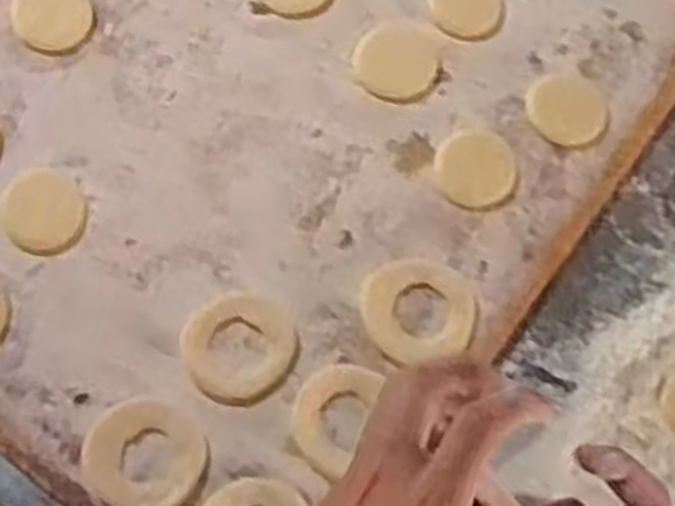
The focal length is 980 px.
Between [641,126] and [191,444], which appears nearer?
[191,444]

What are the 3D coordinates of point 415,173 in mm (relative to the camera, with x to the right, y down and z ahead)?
(52, -53, 657)

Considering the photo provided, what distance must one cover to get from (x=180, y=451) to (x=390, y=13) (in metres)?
0.330

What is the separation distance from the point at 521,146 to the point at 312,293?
0.575 ft

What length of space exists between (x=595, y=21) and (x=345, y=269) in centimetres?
25.8

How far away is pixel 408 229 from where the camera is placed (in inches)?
25.42

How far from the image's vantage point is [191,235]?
632 mm

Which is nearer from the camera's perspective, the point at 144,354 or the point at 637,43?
the point at 144,354

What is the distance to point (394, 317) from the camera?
0.623m

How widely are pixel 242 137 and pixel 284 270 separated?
9.8 centimetres

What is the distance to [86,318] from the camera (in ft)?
1.993

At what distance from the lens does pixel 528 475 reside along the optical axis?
618 millimetres

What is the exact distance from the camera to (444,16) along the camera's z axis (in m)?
0.689

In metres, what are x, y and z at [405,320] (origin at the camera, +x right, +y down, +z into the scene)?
(0.043, 0.042, 0.624)

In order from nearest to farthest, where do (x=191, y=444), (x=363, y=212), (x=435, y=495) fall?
1. (x=435, y=495)
2. (x=191, y=444)
3. (x=363, y=212)

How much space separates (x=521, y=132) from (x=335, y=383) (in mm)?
216

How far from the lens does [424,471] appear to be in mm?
416

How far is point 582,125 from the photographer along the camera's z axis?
0.677 m

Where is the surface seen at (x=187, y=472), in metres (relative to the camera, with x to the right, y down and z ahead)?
(-0.089, 0.130, 0.581)

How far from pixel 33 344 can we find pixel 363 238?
22.0 cm

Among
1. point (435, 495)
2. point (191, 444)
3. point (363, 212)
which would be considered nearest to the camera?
point (435, 495)

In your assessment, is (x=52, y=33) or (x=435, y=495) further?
(x=52, y=33)

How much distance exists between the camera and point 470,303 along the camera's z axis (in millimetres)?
631
